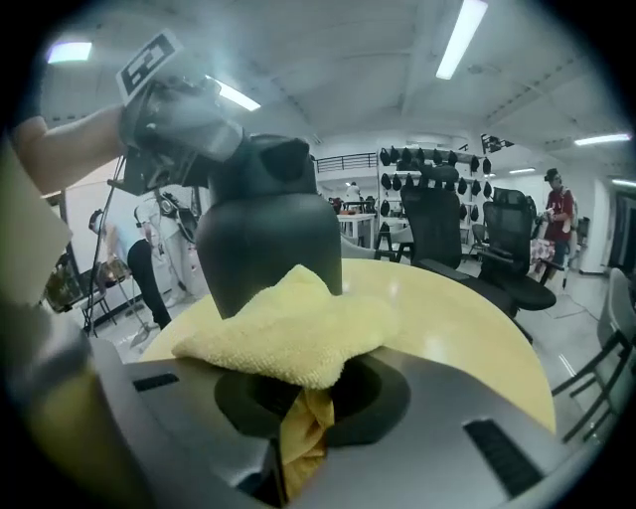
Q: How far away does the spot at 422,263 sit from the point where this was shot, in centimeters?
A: The camera is 59 centimeters from the spot at 422,263.
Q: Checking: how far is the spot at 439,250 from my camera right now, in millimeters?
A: It's 768 millimeters away.
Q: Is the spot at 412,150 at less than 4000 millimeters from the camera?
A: Yes
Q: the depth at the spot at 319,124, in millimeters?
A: Maybe 2744 millimeters.
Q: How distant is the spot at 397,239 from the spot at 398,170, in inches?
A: 59 inches or so.
